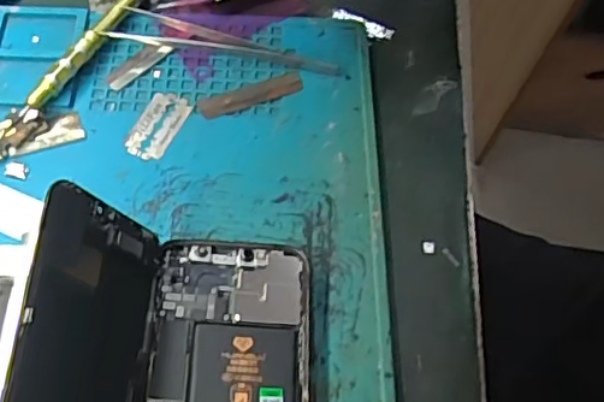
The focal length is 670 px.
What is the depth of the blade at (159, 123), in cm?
34.7
